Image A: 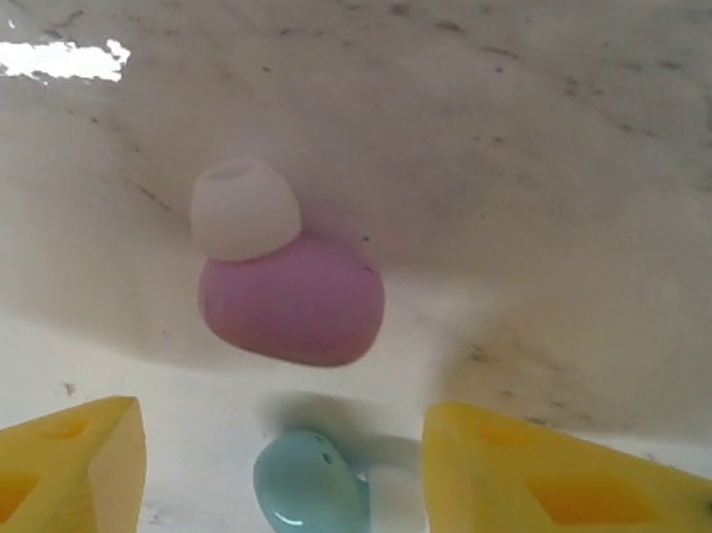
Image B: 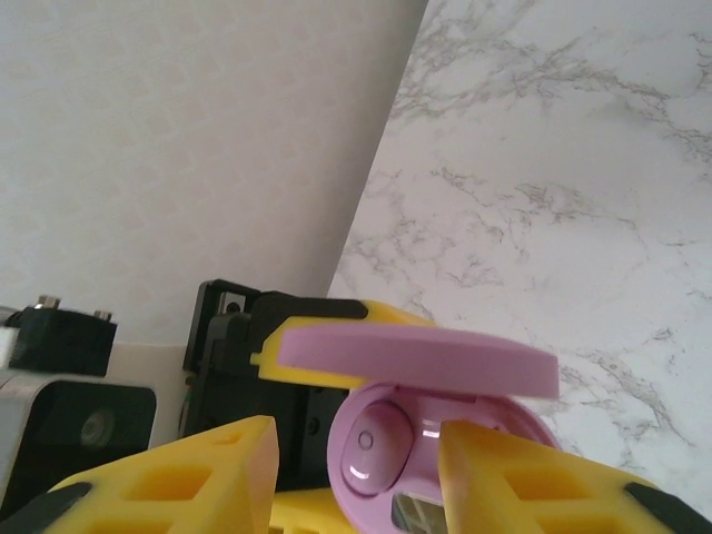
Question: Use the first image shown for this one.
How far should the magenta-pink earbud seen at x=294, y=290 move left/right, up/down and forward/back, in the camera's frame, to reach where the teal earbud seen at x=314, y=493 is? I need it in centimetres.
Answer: 0.4 cm right, 3.4 cm down and 2.6 cm forward

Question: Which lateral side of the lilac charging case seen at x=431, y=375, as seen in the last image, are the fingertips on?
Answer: left

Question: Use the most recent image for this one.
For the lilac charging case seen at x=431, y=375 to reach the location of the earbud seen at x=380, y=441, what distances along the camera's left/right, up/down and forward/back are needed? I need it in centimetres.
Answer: 0.6 cm left, 2.5 cm down and 3.6 cm forward

